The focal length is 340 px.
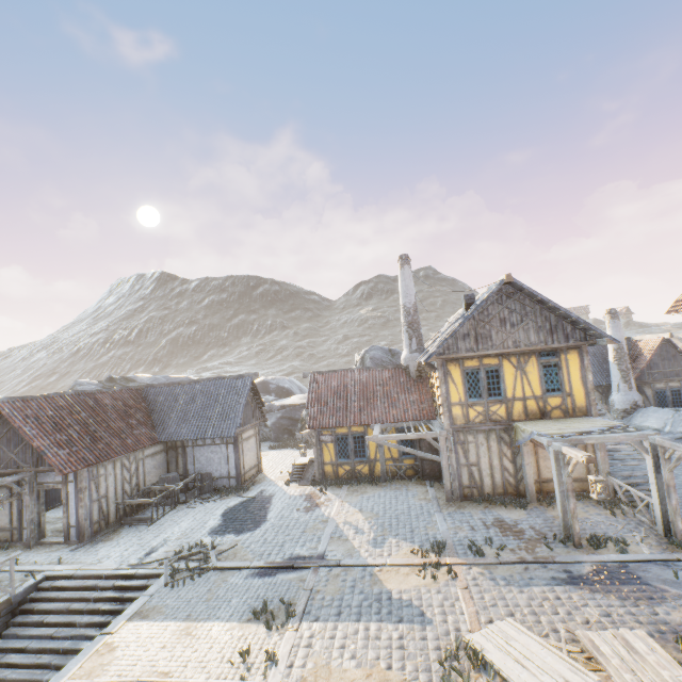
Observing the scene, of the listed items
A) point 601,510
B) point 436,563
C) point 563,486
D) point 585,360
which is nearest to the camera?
point 436,563

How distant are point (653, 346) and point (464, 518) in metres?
20.0

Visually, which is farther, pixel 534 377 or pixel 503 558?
pixel 534 377

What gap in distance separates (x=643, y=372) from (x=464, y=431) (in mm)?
17242

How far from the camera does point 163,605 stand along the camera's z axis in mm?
9297

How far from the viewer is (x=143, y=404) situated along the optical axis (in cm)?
1992

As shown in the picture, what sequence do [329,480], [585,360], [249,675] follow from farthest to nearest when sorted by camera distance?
[329,480], [585,360], [249,675]

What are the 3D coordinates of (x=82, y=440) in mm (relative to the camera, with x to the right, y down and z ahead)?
(-11160, 4303, 14727)

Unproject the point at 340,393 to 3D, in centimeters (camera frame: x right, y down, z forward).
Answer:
(-3, 296, 1911)

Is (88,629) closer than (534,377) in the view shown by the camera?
Yes

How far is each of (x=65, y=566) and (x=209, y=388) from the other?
9795 millimetres

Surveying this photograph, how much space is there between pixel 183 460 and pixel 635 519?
1989 centimetres

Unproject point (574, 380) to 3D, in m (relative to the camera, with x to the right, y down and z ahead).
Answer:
(9.38, 1.60, 13.68)

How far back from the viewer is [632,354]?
24344mm

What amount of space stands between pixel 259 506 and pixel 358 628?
349 inches

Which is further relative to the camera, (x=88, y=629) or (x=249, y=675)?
(x=88, y=629)

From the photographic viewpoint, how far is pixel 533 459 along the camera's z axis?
13.8 meters

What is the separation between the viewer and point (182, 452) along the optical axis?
1881 cm

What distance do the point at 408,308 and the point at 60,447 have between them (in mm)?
17401

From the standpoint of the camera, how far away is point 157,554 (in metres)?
12.1

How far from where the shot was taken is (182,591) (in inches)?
387

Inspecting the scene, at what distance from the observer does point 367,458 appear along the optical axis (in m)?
17.7

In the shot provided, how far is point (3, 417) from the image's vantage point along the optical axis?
46.4ft
